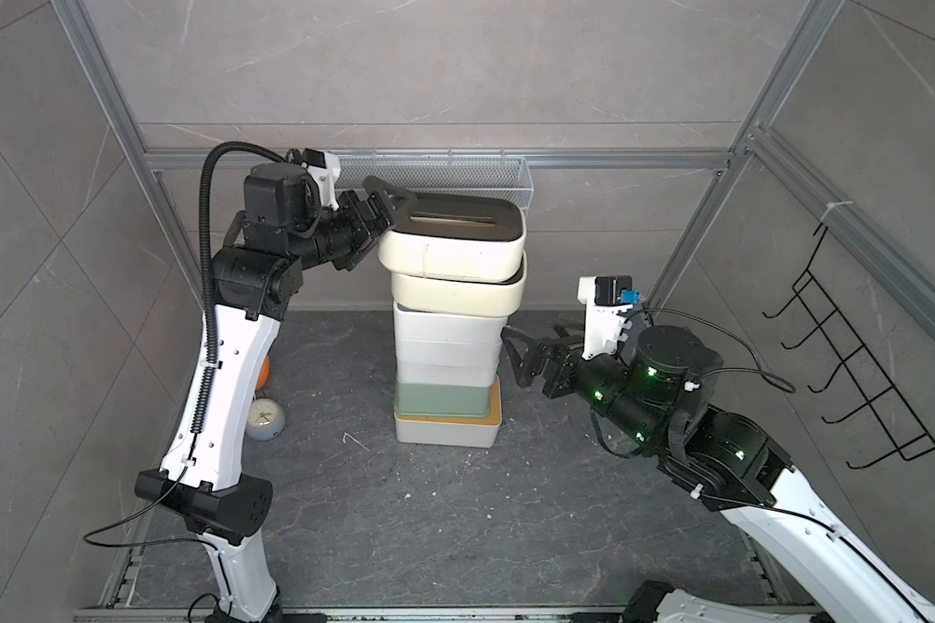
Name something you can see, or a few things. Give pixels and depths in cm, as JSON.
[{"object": "green tissue box", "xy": [411, 398], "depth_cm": 90.2}, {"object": "large bamboo lid tissue box", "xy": [456, 431], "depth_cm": 96.2}, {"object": "black wire hook rack", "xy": [909, 441], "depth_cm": 59.9}]
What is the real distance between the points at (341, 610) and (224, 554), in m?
0.330
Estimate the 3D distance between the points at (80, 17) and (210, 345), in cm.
68.7
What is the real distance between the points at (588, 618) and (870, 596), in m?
0.463
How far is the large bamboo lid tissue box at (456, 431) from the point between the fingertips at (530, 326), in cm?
41.5
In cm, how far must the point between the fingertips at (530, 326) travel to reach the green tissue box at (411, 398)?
35.9
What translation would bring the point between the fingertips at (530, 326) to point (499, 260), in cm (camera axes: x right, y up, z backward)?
-3.9, 8.9, -1.2
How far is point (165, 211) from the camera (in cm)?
100.5
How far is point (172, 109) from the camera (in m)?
0.871
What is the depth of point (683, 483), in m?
0.429
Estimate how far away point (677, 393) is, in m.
0.417
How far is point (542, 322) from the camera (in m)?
1.211
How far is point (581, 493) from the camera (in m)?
0.918
